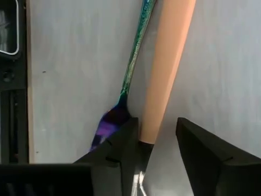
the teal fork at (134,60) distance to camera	9.8 cm
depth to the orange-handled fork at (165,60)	8.7 cm
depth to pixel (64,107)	10.2 cm
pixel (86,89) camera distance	10.0 cm
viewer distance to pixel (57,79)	10.6 cm
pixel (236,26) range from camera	9.4 cm
